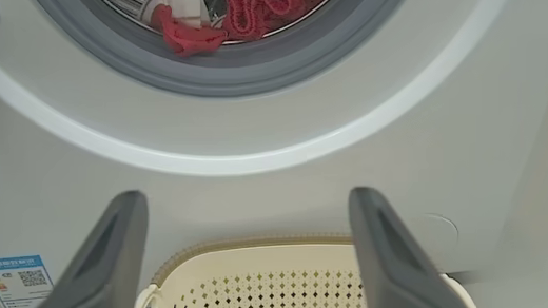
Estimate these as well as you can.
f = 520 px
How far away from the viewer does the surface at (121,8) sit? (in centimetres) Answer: It's roughly 44.0 centimetres from the lens.
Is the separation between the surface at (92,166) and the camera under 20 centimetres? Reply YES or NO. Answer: NO.
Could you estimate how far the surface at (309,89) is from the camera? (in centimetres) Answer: 46.7 centimetres, roughly.
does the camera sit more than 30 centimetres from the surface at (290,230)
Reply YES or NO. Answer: YES.
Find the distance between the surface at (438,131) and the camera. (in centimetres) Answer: It's 49.0 centimetres away.
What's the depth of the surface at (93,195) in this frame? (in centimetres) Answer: 49.1 centimetres, roughly.
